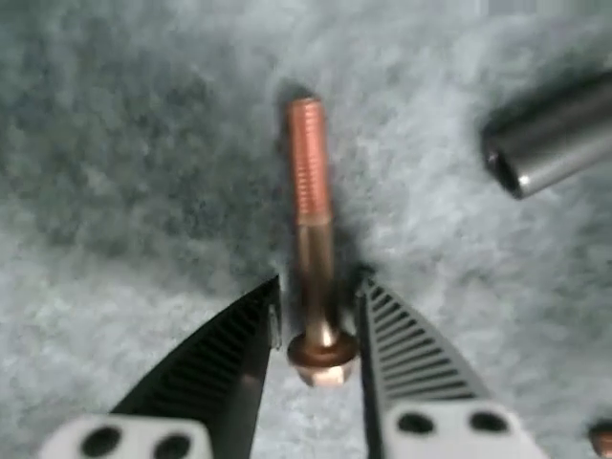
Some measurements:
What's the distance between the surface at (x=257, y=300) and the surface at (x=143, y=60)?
2.5 in

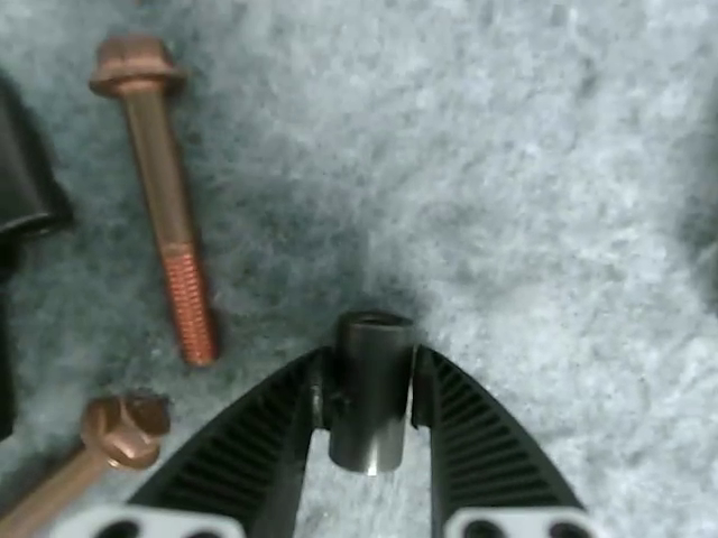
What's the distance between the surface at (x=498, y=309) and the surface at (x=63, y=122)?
4.4 in

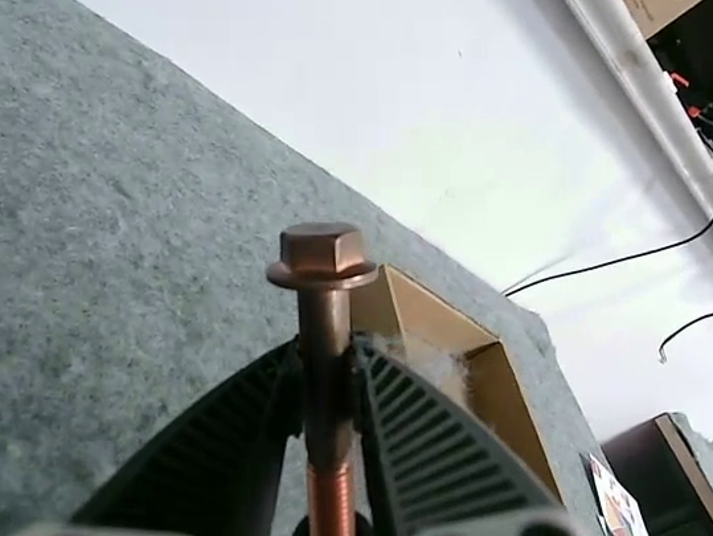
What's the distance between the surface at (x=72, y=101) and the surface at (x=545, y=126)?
17.2 in

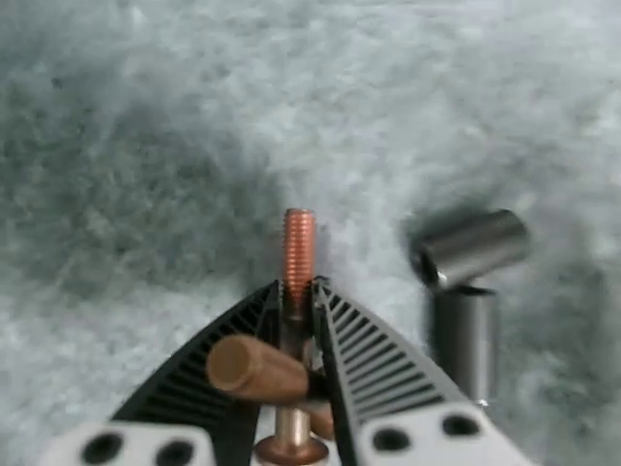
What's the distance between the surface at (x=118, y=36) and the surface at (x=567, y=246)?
6.6 in

